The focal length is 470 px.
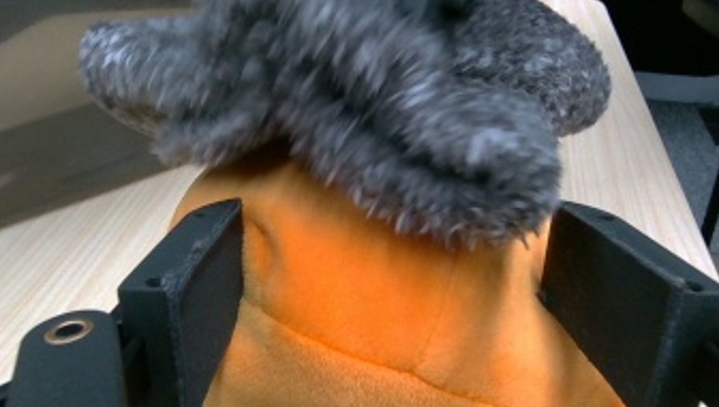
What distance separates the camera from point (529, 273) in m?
0.096

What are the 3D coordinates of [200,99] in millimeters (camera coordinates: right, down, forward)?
(-33, -22, 96)

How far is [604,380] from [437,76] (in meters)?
0.066

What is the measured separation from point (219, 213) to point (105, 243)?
0.198 meters

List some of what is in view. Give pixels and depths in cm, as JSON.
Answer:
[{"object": "orange plush", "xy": [384, 318], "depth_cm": 9.8}]

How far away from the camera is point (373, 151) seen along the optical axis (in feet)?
0.294

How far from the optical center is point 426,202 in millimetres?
89

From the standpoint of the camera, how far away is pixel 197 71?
0.096 meters

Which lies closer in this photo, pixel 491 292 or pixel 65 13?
pixel 491 292

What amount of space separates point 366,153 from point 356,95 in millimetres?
11

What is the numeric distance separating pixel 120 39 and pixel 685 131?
1.502 metres

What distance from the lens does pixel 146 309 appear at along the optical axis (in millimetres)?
66

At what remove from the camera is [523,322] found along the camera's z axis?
0.291 ft

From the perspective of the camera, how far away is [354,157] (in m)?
0.090

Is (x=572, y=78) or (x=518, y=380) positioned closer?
(x=518, y=380)

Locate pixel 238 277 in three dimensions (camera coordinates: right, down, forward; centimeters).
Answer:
(-2.4, 1.5, 9.1)

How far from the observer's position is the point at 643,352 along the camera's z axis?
2.88 inches

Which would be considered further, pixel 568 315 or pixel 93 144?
pixel 93 144
